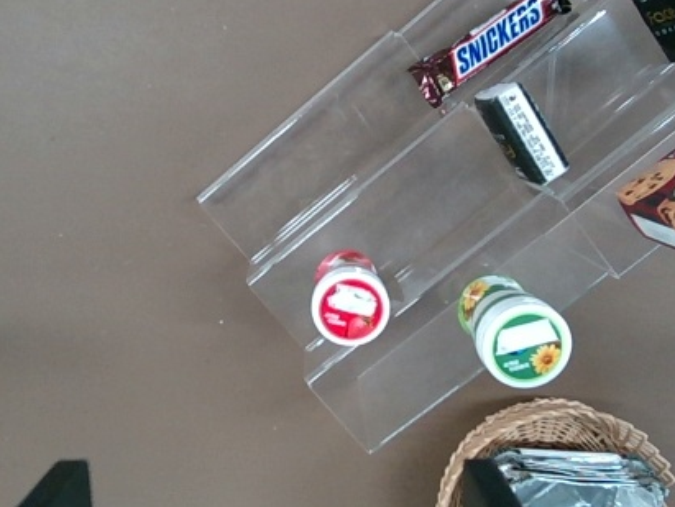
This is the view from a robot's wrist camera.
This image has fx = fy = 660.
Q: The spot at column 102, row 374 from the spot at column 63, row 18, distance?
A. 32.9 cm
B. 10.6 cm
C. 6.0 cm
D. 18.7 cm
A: A
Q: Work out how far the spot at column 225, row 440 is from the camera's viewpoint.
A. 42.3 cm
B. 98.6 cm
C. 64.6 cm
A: C
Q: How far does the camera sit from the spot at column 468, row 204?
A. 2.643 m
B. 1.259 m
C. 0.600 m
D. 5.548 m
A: C
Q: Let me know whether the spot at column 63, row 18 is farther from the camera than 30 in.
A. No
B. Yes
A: A
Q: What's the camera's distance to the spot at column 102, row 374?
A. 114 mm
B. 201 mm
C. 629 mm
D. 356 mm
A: C
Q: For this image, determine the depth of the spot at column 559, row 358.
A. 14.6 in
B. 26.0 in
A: A
